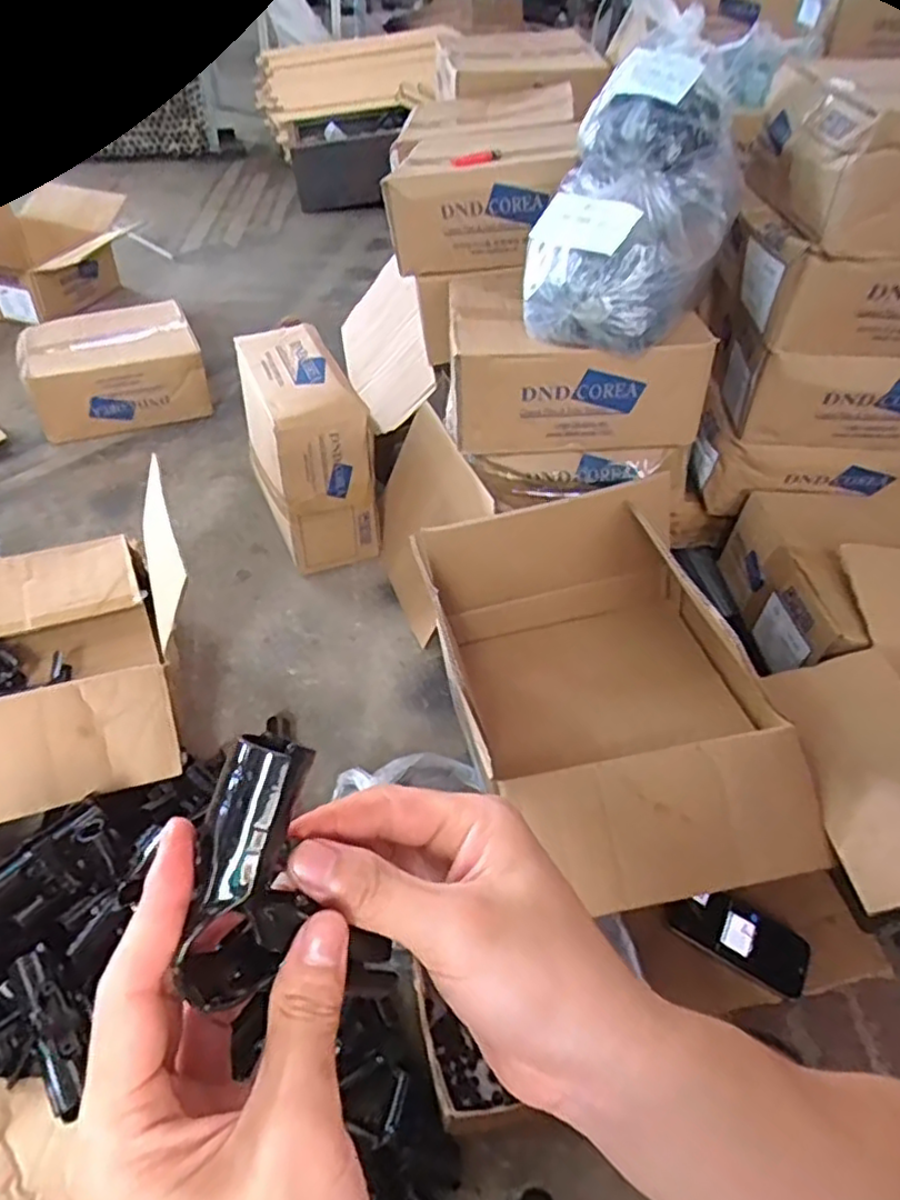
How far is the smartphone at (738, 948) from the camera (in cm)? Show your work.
Edges: (665, 906), (804, 986)
Physical span parallel to the image plane ≈ 17.5 cm
Span in pixels = √((804 − 665)² + (986 − 906)²) = 160 px
Focal length ≈ 700 px
Distance = focal length × physical span ÷ span in pixels = 700 × 17.5 ÷ 160 = 76.6 cm
